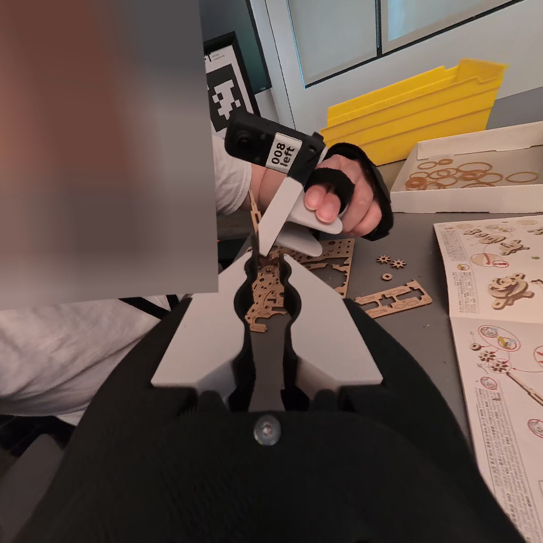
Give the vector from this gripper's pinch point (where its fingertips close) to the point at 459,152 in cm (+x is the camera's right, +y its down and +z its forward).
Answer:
(32.8, -19.3, 24.2)

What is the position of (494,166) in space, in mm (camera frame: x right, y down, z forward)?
(333, -157, 340)

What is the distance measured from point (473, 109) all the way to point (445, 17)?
8.423ft

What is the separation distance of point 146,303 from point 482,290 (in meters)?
0.361

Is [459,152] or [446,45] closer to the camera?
[459,152]

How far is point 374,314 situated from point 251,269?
0.537 ft

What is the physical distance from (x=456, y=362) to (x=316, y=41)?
298.9 centimetres

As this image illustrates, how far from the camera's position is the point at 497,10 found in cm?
174.3

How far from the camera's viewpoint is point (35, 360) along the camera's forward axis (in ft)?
0.705

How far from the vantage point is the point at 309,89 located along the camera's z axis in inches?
92.74

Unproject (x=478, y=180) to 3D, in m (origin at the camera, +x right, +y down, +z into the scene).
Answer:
(0.297, -0.131, 0.327)

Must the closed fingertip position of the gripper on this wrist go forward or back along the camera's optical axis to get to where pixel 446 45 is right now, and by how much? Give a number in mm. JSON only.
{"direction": "forward", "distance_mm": 1755}

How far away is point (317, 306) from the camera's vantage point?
3.54 inches

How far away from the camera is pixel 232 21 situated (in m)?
1.086

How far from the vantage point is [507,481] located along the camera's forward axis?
12.7 centimetres

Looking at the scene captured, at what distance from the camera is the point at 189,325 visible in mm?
82

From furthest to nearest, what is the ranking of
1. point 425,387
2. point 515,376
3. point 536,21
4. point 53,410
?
1. point 536,21
2. point 53,410
3. point 515,376
4. point 425,387

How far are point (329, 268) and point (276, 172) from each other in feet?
0.666

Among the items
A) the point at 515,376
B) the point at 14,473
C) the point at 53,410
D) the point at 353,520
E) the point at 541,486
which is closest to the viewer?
the point at 353,520

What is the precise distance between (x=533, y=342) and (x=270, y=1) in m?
3.070

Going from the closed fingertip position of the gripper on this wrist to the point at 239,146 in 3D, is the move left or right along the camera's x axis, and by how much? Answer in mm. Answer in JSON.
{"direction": "left", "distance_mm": 33}

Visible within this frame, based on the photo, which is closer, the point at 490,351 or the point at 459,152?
the point at 490,351

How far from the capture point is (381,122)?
417 millimetres

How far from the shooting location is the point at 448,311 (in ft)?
0.685

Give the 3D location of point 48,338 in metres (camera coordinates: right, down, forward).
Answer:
(-0.217, 0.066, 0.221)

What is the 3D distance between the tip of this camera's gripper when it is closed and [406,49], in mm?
2902

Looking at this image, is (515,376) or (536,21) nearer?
(515,376)
